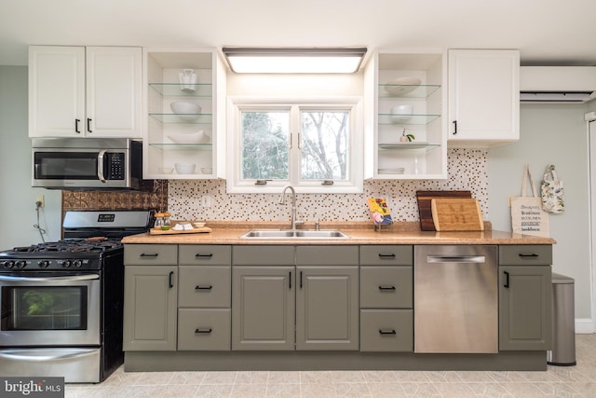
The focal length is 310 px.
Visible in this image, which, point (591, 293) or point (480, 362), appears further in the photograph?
point (591, 293)

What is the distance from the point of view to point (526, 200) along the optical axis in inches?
113

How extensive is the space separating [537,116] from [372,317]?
2442mm

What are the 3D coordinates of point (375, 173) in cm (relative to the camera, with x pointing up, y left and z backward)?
(20, -63, -255)

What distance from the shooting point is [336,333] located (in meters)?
2.20

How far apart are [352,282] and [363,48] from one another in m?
1.81

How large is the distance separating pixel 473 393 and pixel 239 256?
5.69ft

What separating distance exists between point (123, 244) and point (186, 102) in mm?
1268

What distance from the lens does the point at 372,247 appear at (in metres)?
2.21

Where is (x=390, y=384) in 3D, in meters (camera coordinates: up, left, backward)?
(-1.22, -0.61, -2.06)

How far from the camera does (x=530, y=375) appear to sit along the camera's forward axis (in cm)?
219

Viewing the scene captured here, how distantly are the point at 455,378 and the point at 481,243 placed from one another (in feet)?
3.08

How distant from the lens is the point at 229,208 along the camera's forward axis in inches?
114

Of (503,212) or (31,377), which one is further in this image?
(503,212)

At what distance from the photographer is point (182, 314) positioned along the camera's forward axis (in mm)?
2197

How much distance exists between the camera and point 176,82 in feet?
9.35

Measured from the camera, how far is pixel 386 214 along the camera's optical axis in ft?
9.03

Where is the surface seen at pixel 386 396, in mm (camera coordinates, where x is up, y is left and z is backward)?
(-1215, -542, -1927)

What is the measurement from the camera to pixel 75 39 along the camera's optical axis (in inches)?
95.6

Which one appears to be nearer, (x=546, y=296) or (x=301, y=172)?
(x=546, y=296)

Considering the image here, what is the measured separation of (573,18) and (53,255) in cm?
386
